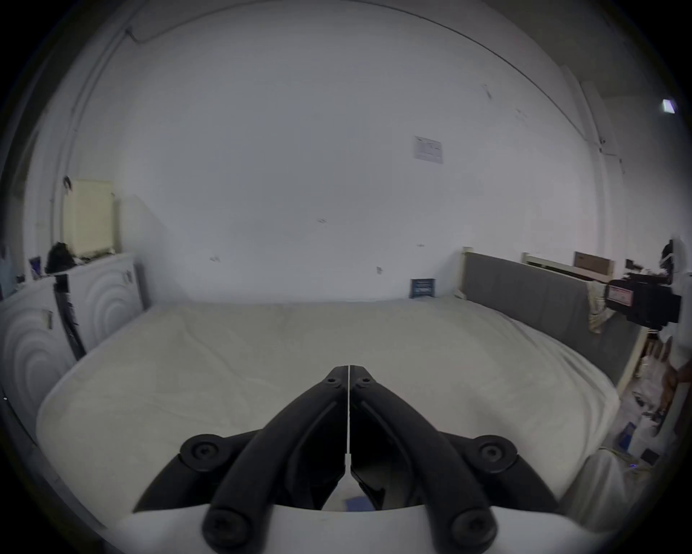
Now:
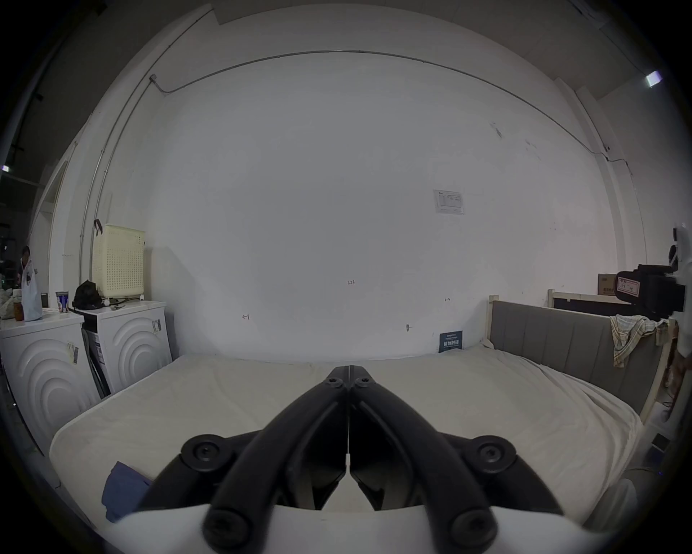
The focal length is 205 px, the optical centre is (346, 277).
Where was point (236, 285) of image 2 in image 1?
[205, 226]
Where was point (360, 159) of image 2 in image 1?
[340, 100]
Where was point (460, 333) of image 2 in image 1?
[432, 281]
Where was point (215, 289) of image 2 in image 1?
[183, 232]
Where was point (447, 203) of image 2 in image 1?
[427, 151]
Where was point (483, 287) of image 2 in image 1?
[457, 238]
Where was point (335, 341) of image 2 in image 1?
[304, 281]
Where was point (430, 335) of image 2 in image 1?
[401, 279]
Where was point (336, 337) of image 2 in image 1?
[305, 277]
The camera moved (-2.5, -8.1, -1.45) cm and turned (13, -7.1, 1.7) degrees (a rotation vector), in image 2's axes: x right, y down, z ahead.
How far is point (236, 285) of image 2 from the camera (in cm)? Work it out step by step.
In image 1: (205, 226)
Lens distortion: too large to triangulate
Estimated depth ≈ 114.2 cm
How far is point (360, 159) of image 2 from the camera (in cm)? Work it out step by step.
In image 1: (340, 100)
Lens distortion: too large to triangulate
Estimated depth ≈ 117.3 cm
